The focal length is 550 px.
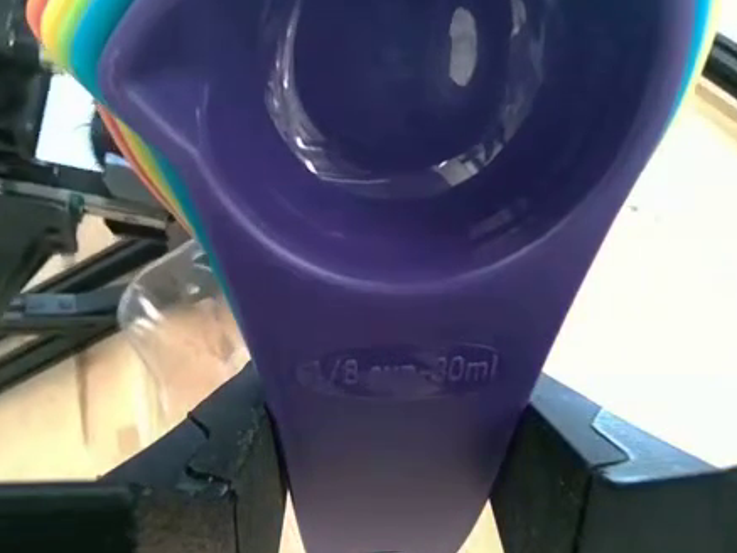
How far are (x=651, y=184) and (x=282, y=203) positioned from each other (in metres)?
0.394

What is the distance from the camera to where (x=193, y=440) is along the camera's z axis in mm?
64

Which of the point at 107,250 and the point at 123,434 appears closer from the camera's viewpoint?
the point at 123,434

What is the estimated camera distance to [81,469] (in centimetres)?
37.8

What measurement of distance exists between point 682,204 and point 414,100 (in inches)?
14.86

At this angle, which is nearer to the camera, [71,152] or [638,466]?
[638,466]

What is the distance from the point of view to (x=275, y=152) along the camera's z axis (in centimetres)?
6.4

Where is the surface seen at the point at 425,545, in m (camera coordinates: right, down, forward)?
(0.011, 0.054, 0.110)

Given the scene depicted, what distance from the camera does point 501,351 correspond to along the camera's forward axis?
7.2cm

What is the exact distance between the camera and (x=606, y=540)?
59 millimetres

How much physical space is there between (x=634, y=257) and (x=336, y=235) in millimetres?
351

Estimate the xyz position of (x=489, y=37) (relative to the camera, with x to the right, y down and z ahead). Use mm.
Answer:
(13, -26, 61)

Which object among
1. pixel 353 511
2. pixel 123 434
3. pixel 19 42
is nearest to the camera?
pixel 353 511

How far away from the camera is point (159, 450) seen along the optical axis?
0.203 ft

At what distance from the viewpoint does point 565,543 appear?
0.067 metres

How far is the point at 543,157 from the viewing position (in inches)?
2.55

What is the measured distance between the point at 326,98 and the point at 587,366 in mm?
317
